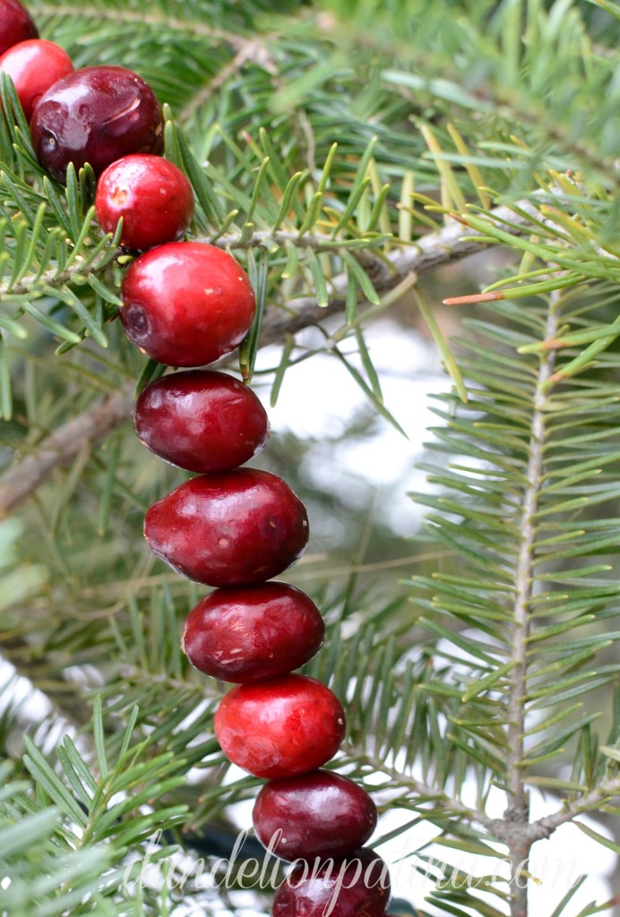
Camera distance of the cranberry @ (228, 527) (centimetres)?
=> 15.1 cm
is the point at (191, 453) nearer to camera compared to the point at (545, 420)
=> Yes
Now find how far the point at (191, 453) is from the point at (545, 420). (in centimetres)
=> 5.8 cm
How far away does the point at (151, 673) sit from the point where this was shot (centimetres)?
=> 20.0 cm
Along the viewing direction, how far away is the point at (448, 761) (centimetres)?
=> 18.1 cm
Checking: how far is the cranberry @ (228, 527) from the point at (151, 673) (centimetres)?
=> 5.7 cm
